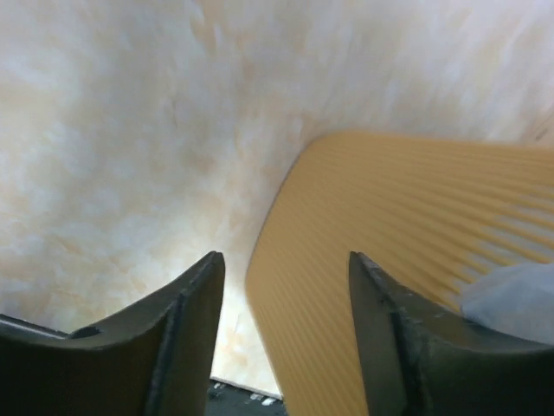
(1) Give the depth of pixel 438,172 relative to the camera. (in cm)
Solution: 18.5 cm
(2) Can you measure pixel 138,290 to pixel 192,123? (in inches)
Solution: 5.6 in
